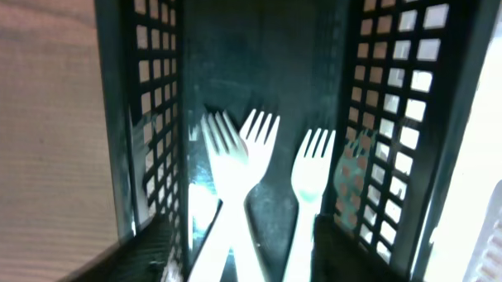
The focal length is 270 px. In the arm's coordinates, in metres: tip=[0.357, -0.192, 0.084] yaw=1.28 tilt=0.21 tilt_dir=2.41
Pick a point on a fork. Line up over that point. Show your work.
Fork: pixel (312, 165)
Going straight down, the gripper lands at: (226, 152)
Offset right in the image: about 0.059 m
Offset up in the image: about -0.012 m
Image right, in the arm's axes = (cos(yaw), sin(yaw)) = (cos(1.28), sin(1.28)) = (0.287, 0.958)
Image up, in the arm's axes = (-sin(yaw), cos(yaw)) = (-0.958, 0.287)
Move = offset right * image right + offset up * image up = 0.059 * (0.287, 0.958) + (-0.012) * (-0.958, 0.287) = (0.028, 0.053) m
New position = tip + move = (0.357, -0.192) + (0.028, 0.053) = (0.385, -0.139) m
Distance to move = sqrt(0.028^2 + 0.053^2) = 0.060 m
Already lined up (within 0.02 m)? 0.060 >= 0.02, so no
